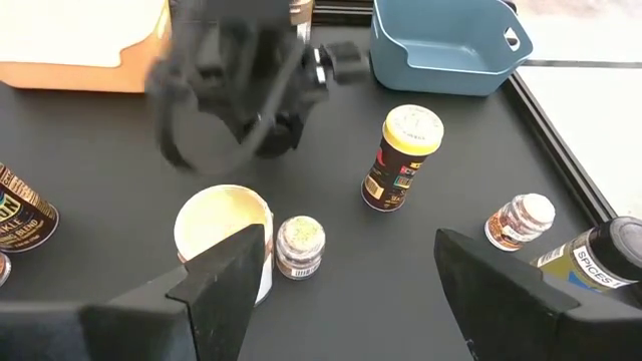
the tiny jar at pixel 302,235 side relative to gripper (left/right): left
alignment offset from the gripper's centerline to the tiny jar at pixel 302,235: 3 centimetres to the left, 7 centimetres down
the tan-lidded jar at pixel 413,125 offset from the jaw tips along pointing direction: 17 centimetres
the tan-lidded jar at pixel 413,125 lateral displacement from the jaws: 6 centimetres to the right
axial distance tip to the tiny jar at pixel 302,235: 13 centimetres
